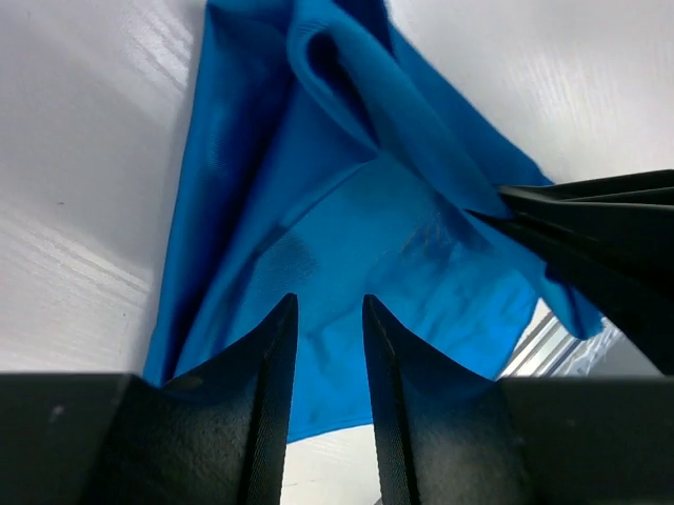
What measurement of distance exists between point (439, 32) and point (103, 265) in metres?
0.16

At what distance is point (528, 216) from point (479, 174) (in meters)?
0.02

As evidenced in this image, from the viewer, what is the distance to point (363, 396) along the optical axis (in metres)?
0.25

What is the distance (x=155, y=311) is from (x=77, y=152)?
0.216 ft

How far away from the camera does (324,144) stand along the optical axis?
0.518ft

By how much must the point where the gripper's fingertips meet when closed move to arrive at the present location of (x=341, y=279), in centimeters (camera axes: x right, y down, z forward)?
(0.5, -0.6, 5.3)

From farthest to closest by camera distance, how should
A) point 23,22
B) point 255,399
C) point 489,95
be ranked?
point 489,95 → point 23,22 → point 255,399

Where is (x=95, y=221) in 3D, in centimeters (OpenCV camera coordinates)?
(-8.1, -1.1, 13.7)

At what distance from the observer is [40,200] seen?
0.13 metres

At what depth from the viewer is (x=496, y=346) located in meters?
0.30

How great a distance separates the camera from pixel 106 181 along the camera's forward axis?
133mm

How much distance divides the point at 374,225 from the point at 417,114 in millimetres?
66

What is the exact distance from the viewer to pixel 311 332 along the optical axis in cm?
20.9

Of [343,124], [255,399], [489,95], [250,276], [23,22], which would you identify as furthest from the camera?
[489,95]

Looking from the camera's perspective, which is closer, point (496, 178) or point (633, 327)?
point (633, 327)

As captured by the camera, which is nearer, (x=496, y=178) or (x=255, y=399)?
(x=255, y=399)

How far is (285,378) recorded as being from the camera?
4.19 inches

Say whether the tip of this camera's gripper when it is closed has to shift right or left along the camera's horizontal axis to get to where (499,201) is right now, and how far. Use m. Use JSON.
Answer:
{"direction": "right", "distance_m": 0.065}

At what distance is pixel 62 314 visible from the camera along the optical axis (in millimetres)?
146

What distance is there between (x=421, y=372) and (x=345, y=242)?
11.6 centimetres

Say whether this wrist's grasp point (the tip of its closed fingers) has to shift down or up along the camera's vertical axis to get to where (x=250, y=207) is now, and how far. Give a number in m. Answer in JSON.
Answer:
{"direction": "up", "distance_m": 0.036}

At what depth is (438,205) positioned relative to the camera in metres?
0.21

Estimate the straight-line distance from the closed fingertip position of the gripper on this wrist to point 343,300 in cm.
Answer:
6.1

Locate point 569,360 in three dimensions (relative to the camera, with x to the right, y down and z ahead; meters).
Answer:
(0.207, 0.095, 0.367)

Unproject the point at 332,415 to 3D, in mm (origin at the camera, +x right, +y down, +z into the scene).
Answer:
(-3, 94, 241)

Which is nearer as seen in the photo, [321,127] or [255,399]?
[255,399]

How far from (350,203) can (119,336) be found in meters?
0.11
